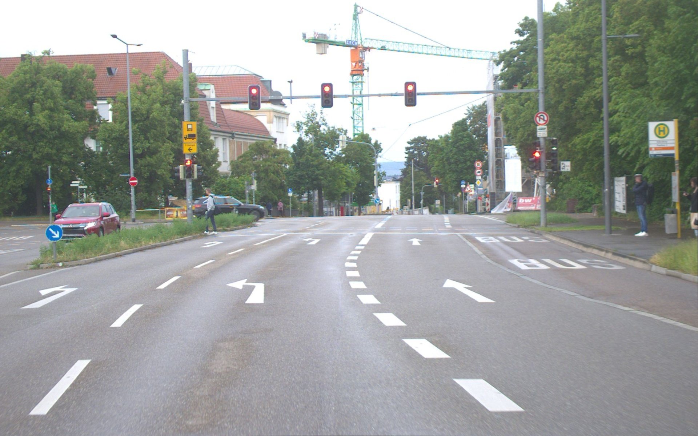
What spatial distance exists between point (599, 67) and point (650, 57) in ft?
20.3

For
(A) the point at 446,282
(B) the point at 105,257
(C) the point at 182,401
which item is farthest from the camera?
(B) the point at 105,257

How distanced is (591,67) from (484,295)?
120 ft

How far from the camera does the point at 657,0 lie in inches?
1893

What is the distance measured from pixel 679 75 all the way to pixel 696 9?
2.37 m

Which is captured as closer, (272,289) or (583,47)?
(272,289)

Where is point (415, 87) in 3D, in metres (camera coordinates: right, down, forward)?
(2.89, -5.27, 52.44)

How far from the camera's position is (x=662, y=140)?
35.3m

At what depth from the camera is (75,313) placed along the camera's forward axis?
1620 cm

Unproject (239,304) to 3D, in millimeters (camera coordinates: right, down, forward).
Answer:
(-1493, 1252, 17294)

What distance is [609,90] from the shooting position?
49.4 metres

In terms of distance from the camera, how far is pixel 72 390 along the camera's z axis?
971 cm

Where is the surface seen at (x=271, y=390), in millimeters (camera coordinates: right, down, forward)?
(-583, 1364, 9664)

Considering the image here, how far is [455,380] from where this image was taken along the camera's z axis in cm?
1026

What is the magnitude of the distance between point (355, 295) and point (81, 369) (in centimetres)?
824

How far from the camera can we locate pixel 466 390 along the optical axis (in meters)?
9.69

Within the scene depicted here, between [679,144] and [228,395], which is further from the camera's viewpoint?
[679,144]

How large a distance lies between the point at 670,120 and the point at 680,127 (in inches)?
206

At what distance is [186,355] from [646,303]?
26.4ft

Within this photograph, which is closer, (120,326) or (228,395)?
(228,395)

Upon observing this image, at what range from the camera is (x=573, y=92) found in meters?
54.8

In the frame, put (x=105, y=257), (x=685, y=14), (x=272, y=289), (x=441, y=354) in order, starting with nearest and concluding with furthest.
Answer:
1. (x=441, y=354)
2. (x=272, y=289)
3. (x=105, y=257)
4. (x=685, y=14)

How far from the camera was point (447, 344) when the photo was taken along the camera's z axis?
12.8 m
